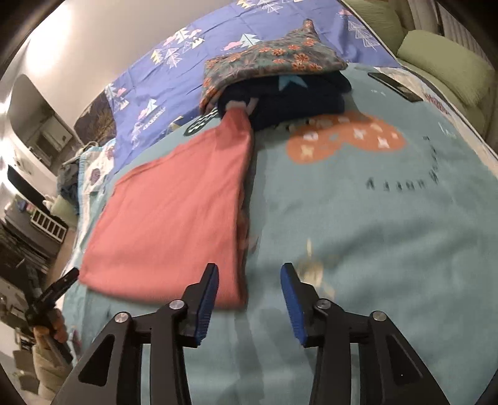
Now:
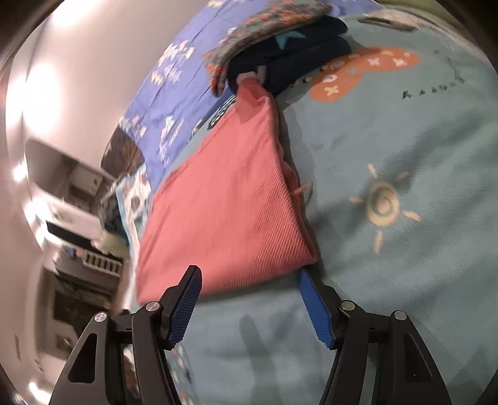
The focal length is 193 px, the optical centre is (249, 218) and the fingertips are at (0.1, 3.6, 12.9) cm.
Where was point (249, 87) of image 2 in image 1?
[236, 116]
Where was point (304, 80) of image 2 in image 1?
[287, 127]
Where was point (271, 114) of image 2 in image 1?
[246, 157]
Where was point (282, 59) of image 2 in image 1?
[276, 99]
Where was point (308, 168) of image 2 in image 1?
[260, 221]
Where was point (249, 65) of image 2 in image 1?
[243, 96]
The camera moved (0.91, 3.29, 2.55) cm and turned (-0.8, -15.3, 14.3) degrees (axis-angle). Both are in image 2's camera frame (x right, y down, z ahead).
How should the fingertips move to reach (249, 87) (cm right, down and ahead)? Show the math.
Same point in image 1: (236, 116)
Lens distortion: too large to triangulate
Depth by eye ≈ 21.3 cm
Right of the camera ≈ 0.0 cm
Down from the camera ≈ -17.6 cm
Offset = (right, down, depth) - fingertips = (0.0, -17.6, 21.3) - (0.1, 3.6, 12.9) = (-0.1, -21.2, 8.4) cm
Is that point where the fingertips would close? no
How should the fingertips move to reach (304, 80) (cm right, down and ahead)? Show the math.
Same point in image 1: (287, 127)
Lens distortion: too large to triangulate
Depth by eye ≈ 19.2 cm
Right of the camera ≈ 7.0 cm
Down from the camera ≈ -17.7 cm
Offset = (right, down, depth) - fingertips = (7.0, -17.7, 19.2) - (0.1, 3.6, 12.9) = (6.9, -21.3, 6.3) cm
Is that point where the fingertips would close? no
